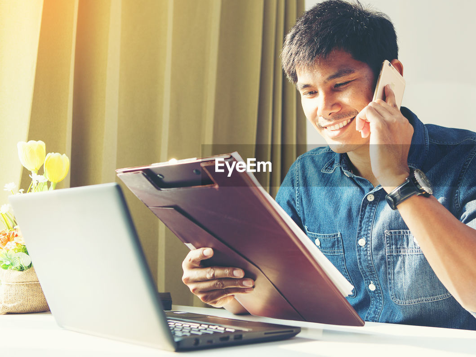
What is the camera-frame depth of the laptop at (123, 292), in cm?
56.1
